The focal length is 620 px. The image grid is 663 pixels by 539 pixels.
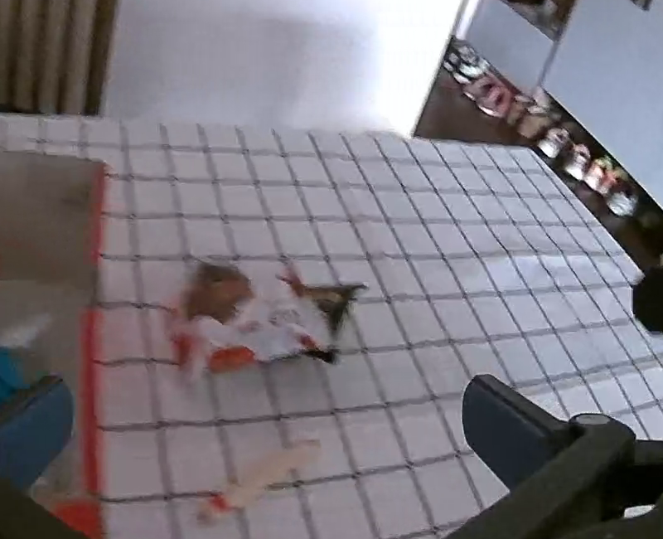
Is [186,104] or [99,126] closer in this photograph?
[99,126]

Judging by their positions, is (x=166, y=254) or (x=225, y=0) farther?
(x=225, y=0)

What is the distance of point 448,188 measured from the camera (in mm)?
622

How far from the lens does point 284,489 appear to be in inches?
13.33

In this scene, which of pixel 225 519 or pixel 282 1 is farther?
pixel 282 1

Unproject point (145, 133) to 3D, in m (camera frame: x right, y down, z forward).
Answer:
(-0.168, -0.123, 0.538)

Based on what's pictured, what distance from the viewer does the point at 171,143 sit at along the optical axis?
0.538 meters

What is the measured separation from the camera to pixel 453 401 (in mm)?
424

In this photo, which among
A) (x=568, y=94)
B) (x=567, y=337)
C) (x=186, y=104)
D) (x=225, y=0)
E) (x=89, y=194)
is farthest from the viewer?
(x=568, y=94)

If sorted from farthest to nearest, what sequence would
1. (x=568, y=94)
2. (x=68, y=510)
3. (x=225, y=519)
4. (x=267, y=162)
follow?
(x=568, y=94) → (x=267, y=162) → (x=225, y=519) → (x=68, y=510)

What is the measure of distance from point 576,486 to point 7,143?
51.7cm

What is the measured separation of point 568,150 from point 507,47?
0.639 meters

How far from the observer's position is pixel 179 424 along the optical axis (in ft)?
1.140

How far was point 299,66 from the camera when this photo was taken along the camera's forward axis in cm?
126.9

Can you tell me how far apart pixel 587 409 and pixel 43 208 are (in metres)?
0.418

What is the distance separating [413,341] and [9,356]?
0.280 m

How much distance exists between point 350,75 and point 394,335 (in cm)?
99.8

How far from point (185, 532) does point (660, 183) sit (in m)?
2.248

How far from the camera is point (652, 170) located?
2106 mm

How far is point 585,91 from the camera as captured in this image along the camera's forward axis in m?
2.352

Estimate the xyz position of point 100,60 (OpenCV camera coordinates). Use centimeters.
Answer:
(-38.6, -35.1, 95.6)

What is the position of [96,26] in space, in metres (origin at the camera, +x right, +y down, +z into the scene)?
(-0.381, -0.399, 0.913)

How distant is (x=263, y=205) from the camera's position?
1.687 ft
